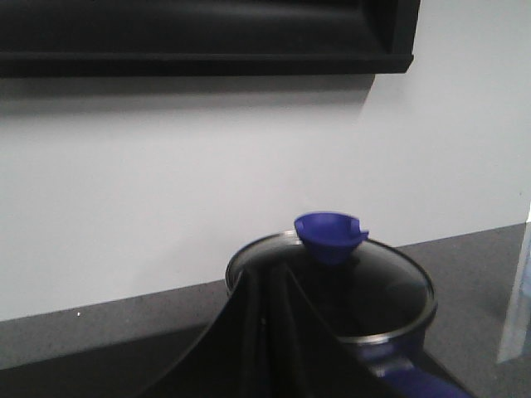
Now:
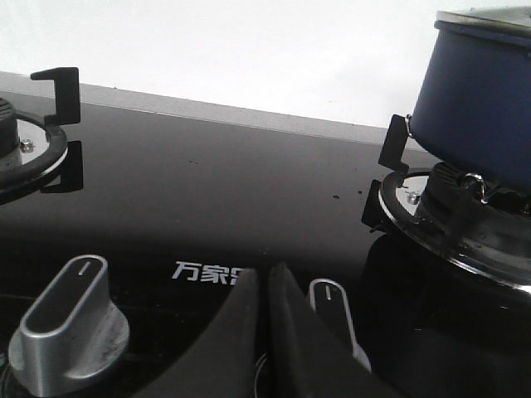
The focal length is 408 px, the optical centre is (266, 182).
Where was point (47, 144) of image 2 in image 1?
out of view
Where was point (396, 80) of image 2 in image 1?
[232, 239]
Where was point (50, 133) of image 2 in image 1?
out of view
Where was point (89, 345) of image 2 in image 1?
out of view
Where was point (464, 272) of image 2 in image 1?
out of view
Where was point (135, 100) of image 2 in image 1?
out of view
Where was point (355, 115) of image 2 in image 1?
[205, 278]
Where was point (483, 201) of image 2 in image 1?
out of view
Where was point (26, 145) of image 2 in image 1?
out of view
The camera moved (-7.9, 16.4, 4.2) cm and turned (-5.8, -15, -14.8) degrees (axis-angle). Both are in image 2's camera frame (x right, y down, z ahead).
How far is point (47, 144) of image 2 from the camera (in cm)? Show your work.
Match in image 1: out of view, so can't triangulate
Estimated depth ≈ 32.4 cm
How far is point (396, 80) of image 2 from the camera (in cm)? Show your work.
Match in image 1: (232, 239)
Lens distortion: small
With the camera's turn undone = (232, 239) rotated by (5.8, 15, 14.8) degrees = (330, 201)
Parallax in y = 201 - 80 = 121 px
Pixels from centre = 201 - 182 = 19 px
Depth = (focal length * move down - pixels from centre * move ahead) / parallax = (408 * 16.4 - 19 * 4.2) / 121 = (6691.2 - 79.8) / 121 = 6611.4 / 121 = 54.6 cm
